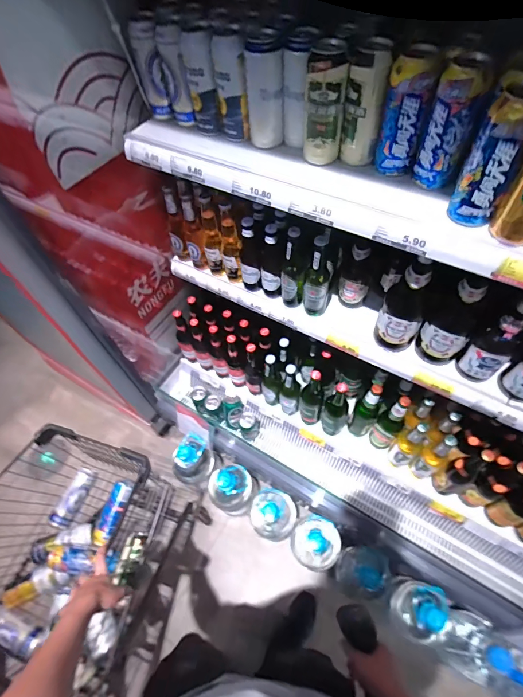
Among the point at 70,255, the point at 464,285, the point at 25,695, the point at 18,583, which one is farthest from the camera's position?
the point at 70,255

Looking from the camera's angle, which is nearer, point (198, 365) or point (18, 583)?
point (18, 583)

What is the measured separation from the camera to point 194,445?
4.286ft

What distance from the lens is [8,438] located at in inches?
69.82

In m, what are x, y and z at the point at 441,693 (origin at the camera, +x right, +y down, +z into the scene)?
(0.657, 1.257, 1.265)

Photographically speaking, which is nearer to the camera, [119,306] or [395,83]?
[395,83]

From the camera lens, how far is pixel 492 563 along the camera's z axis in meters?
1.05

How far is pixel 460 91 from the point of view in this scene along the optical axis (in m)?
0.46

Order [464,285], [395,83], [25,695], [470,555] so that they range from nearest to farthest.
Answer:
[25,695]
[395,83]
[464,285]
[470,555]

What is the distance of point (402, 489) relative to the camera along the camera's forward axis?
1.10 metres

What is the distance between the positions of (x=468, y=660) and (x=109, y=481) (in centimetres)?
128.1

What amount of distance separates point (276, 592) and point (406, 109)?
1.51 m

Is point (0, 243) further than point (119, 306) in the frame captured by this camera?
No

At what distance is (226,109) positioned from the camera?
67.1 cm

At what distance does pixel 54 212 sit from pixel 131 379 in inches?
27.01

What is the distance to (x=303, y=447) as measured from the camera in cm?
127.4

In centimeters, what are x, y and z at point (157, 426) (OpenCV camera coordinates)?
(-46.7, 35.1, 156.8)

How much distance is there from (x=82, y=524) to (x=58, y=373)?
1108 millimetres

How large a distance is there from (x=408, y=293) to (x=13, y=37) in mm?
809

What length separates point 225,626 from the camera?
1.26 meters

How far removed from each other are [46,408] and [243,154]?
175.0 cm

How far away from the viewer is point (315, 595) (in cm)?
125.0

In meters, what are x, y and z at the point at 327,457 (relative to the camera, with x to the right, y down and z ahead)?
(0.235, 0.391, 1.244)
